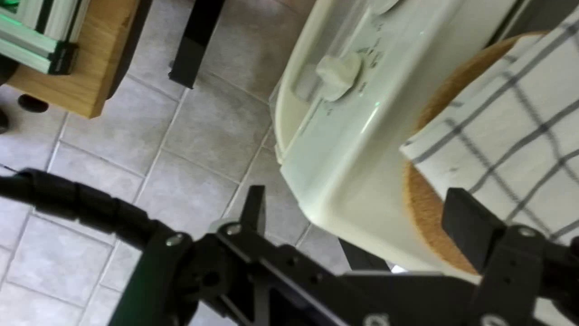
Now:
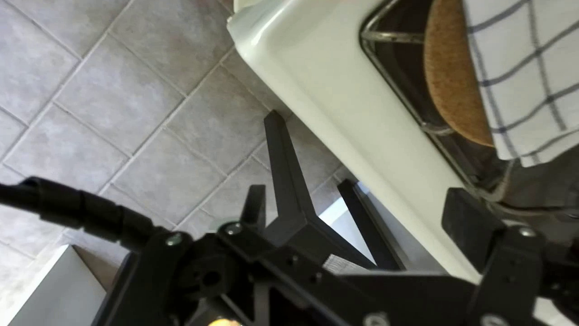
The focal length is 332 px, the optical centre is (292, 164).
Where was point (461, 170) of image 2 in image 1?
hidden
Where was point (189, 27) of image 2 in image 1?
[228, 123]
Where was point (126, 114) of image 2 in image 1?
[191, 213]
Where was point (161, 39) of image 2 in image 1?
[206, 140]
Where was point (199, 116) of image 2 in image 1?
hidden
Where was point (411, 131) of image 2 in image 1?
hidden
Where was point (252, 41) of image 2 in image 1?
[317, 204]
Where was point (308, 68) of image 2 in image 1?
[373, 211]
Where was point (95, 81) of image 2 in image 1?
[159, 192]
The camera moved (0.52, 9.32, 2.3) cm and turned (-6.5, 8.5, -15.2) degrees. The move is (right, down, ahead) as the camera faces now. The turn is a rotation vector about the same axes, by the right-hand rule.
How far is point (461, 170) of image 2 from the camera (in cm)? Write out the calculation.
Match in image 1: hidden, so can't triangulate
Depth ≈ 32.5 cm
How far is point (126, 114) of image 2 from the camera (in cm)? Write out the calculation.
Match in image 1: (191, 213)
Lens distortion: small
Without the rotation = (191, 213) rotated by (6.5, -8.5, 15.2) degrees = (131, 141)
Disparity in y = 141 − 114 = 27 px
Pixels from centre = 141 − 164 = -23 px
Depth = (focal length × move down − pixels from centre × move ahead) ÷ disparity = (332 × 9.32 − (-23) × 2.3) ÷ 27 = (3094.24 − (-52.9)) ÷ 27 = 3147.14 ÷ 27 = 116.6 cm
